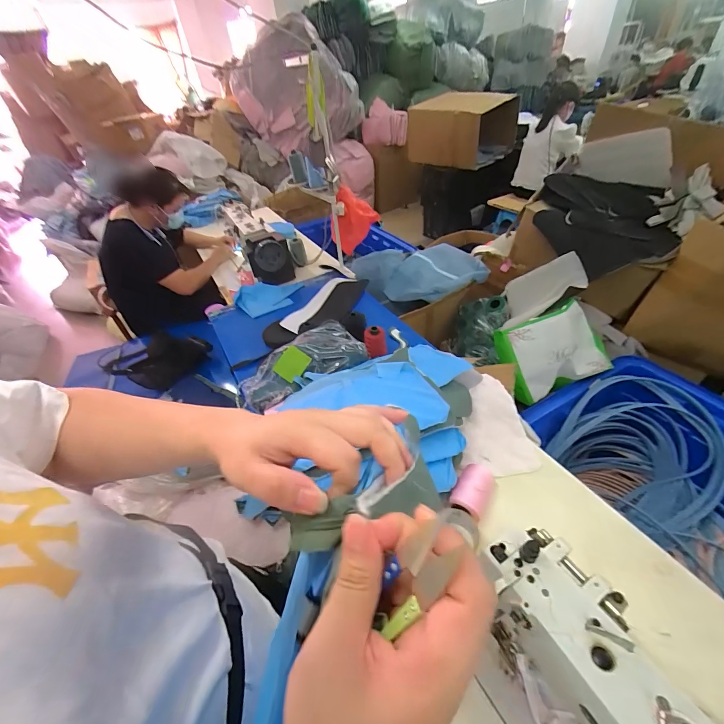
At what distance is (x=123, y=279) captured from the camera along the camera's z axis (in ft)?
4.665

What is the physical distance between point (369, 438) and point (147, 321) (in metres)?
1.544

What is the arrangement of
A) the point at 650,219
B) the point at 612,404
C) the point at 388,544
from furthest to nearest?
the point at 650,219, the point at 612,404, the point at 388,544

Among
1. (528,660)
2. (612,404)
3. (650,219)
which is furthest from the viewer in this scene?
(650,219)

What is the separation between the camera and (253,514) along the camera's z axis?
0.882m

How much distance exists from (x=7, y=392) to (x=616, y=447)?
148.9 cm

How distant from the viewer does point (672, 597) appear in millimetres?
566

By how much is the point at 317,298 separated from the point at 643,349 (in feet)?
3.909

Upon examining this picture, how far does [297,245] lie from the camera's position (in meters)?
1.404

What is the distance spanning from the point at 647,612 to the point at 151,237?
1.781 metres

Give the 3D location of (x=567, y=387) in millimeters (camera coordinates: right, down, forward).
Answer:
(625, 78, 1048)

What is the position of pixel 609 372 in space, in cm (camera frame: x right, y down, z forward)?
(77.0, 3.4, 106.8)

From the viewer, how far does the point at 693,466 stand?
3.320ft

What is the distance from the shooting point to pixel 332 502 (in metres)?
0.223

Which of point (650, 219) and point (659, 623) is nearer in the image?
point (659, 623)

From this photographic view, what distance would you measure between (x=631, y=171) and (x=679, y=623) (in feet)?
5.241

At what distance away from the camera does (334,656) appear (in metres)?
0.162

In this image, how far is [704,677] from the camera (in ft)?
1.595

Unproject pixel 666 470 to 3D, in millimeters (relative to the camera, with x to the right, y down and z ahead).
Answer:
(984, 352, 1111)

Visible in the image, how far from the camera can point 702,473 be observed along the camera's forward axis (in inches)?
39.10

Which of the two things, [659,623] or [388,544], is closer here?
[388,544]

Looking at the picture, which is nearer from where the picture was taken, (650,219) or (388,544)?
(388,544)

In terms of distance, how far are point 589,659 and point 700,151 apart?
1712 millimetres
